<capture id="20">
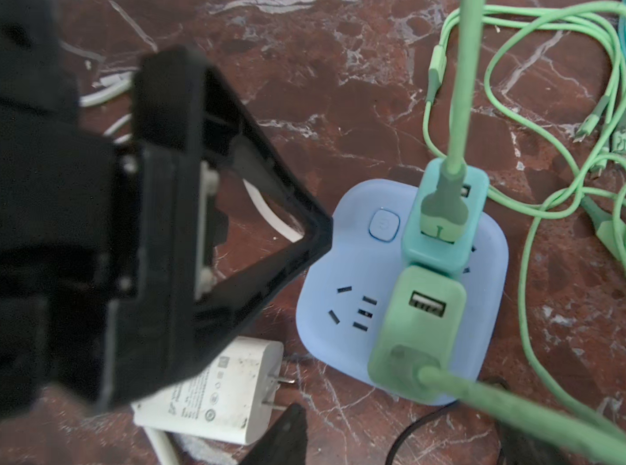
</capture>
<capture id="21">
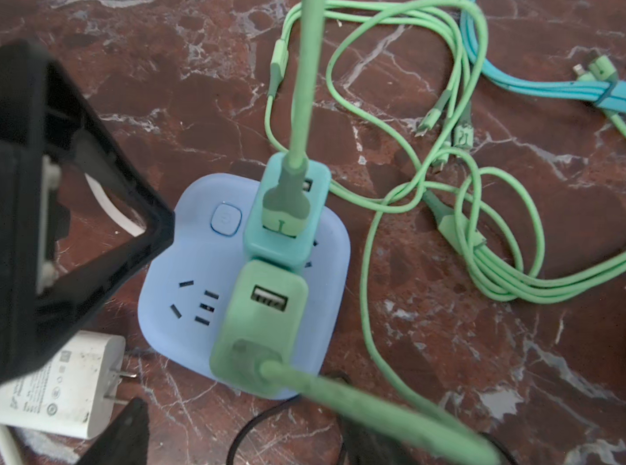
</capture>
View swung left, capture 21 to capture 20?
Yes

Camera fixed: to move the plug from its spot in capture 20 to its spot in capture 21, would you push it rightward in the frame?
No

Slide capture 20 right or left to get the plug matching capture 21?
Left

